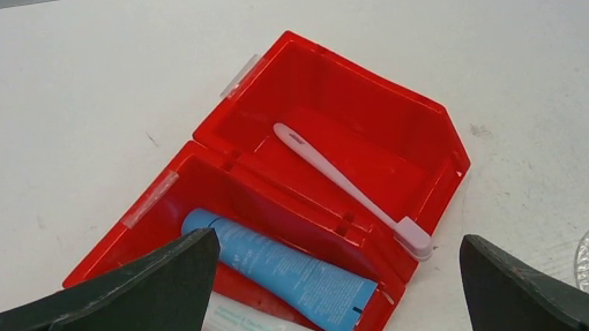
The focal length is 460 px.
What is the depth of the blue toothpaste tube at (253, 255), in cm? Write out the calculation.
True size ≈ 14.4 cm
Edge pixels: (185, 219), (360, 313)
Size in the image = sqrt((360 - 185)^2 + (313 - 219)^2) = 199 px
Depth = focal length * true size / size in the image = 460 * 14.4 / 199 = 33.3 cm
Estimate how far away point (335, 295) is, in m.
0.303
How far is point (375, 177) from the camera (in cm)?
38.4
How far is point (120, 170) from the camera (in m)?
0.380
